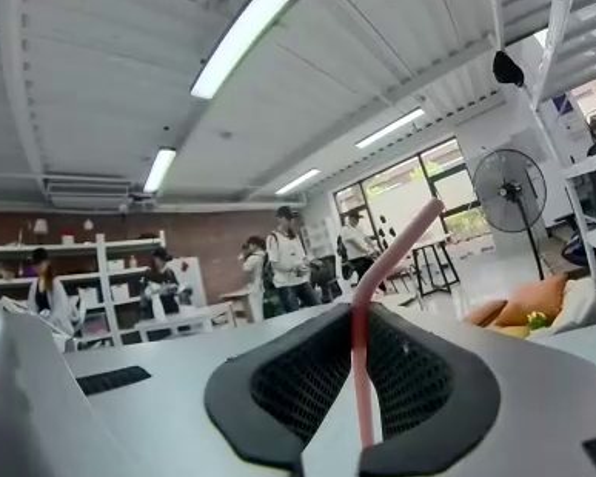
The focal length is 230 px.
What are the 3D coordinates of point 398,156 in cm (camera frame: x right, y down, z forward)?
(201.4, -166.2, 421.3)

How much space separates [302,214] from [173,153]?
2.998 m

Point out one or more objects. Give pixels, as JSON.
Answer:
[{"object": "straw", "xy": [361, 322]}]

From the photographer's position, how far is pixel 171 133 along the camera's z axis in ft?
9.125

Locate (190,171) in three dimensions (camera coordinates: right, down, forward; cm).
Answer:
(-194.1, -111.0, 397.9)

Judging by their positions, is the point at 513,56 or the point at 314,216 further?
the point at 314,216

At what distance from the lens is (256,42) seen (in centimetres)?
144.4

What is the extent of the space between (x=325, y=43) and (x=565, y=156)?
4.133 meters

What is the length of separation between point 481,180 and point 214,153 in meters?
3.673

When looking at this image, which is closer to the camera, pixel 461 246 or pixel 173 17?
pixel 173 17

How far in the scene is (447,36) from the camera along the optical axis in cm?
160.2

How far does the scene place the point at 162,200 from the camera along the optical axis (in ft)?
14.461

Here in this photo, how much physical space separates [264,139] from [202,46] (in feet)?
6.083

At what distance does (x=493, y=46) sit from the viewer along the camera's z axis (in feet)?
4.835

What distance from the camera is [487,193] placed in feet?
5.479

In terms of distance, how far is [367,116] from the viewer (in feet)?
9.623

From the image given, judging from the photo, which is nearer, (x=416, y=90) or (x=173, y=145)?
(x=416, y=90)

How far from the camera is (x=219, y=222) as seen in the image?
5.304m
